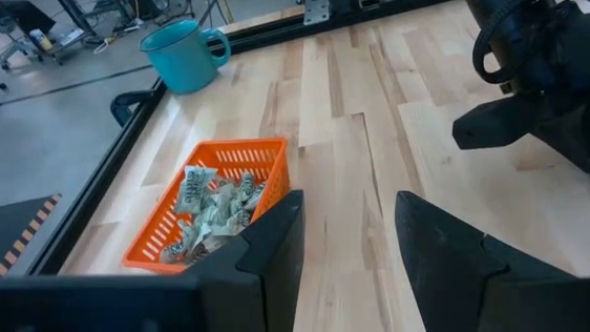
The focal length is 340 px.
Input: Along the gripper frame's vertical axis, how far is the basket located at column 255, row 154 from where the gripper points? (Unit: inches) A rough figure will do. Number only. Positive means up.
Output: -3
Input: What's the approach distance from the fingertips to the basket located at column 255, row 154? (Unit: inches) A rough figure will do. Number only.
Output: 10
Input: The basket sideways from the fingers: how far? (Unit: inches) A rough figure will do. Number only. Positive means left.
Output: 3
